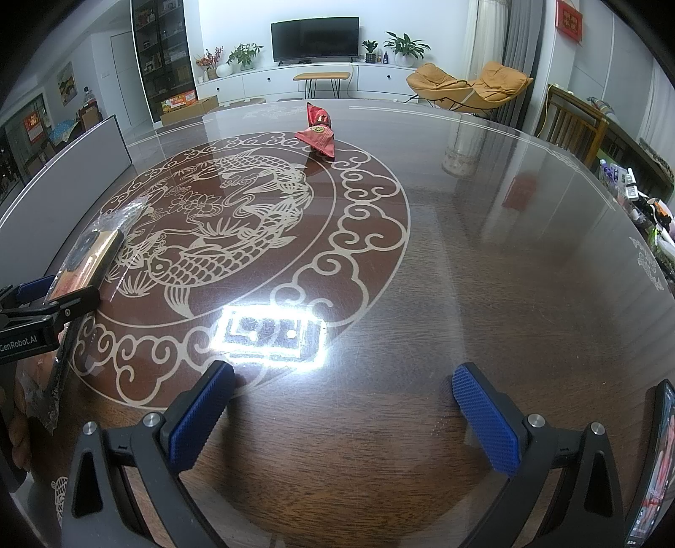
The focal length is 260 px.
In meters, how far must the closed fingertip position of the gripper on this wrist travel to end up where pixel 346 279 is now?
0.045

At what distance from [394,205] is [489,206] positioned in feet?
0.292

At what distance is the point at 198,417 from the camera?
73 millimetres

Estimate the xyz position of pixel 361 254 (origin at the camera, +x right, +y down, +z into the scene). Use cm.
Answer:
(1.2, -2.1, 15.7)

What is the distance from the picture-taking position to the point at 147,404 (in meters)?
0.098

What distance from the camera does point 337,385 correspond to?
112 mm

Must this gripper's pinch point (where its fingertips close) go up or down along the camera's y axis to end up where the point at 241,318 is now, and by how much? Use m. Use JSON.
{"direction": "up", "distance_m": 0.021}

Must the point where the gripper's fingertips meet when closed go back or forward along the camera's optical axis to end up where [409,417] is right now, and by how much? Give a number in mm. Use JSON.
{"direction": "back", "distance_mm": 27}

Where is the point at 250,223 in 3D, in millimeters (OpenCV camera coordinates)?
(-66, -47, 176)

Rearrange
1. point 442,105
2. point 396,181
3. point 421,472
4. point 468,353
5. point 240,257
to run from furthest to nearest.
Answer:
1. point 442,105
2. point 396,181
3. point 240,257
4. point 468,353
5. point 421,472

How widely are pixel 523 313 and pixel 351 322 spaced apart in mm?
107

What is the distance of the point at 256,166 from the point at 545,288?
27.1 centimetres

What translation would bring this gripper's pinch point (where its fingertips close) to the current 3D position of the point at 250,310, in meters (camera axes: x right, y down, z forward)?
(-0.050, -0.025, 0.004)

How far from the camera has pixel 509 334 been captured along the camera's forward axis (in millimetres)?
125

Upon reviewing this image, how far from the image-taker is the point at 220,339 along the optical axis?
0.404 feet

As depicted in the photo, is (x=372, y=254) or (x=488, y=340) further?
(x=372, y=254)

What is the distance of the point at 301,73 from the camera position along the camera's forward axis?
1.929m

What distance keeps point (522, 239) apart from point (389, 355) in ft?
0.495

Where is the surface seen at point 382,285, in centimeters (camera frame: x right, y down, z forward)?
(2.2, -0.2, 14.4)

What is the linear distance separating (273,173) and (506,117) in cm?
244.0

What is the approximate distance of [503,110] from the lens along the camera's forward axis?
1.527 metres

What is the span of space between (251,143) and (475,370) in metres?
0.320

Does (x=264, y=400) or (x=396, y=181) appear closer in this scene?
(x=264, y=400)

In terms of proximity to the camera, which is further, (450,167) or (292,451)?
(450,167)

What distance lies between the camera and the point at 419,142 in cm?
26.5

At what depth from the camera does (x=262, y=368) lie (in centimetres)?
11.6

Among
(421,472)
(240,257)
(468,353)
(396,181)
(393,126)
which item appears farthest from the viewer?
(393,126)
